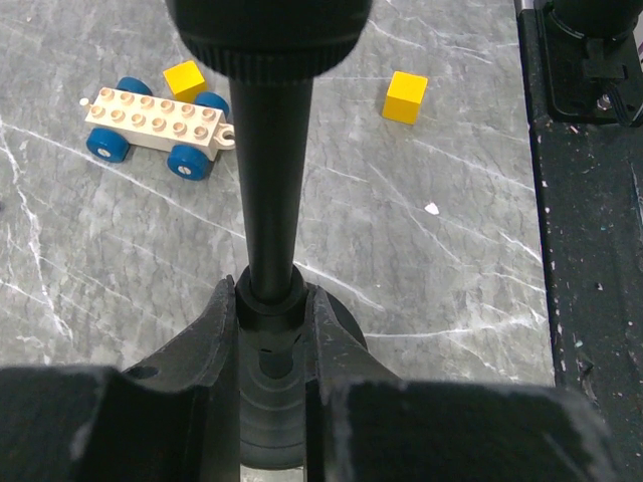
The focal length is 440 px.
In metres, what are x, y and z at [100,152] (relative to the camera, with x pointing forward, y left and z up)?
(0.309, 0.162, 0.065)

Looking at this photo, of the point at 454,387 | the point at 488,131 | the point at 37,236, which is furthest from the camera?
the point at 488,131

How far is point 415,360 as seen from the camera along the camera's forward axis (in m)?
0.268

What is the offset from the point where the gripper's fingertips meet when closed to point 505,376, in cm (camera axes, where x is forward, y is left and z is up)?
(11.7, -12.5, -6.3)

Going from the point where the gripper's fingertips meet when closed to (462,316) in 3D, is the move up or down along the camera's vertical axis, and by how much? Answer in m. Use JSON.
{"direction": "down", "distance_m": 0.030}

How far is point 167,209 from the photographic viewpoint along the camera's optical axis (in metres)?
0.306

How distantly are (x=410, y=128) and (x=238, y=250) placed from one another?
0.160 m

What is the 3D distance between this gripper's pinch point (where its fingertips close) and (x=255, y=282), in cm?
3.0

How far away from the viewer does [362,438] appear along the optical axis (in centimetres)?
3.2

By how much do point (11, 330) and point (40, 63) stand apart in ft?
0.765

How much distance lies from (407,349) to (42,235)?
0.262 meters

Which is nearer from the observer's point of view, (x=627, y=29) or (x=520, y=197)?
(x=520, y=197)

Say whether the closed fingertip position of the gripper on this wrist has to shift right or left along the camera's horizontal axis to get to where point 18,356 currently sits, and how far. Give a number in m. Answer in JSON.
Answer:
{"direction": "left", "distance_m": 0.179}

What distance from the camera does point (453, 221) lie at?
1.000 feet

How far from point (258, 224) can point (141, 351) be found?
21.0 centimetres

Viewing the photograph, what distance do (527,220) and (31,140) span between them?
377 millimetres

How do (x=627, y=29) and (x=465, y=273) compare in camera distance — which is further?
(x=627, y=29)

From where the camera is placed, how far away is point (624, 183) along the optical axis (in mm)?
315

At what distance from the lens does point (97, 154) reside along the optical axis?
313 millimetres

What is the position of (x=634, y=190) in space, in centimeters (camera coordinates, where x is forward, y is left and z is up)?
(31.2, -21.8, 3.5)

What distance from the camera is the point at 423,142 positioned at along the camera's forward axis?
0.330 m

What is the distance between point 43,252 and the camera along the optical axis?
292 millimetres

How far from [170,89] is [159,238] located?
119mm

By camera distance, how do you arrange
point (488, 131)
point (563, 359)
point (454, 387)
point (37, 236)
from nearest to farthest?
point (454, 387) → point (563, 359) → point (37, 236) → point (488, 131)

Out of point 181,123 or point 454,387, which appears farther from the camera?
point 181,123

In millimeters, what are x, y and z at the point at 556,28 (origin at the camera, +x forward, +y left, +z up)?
(357, -189, 171)

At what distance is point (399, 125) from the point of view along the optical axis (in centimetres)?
33.6
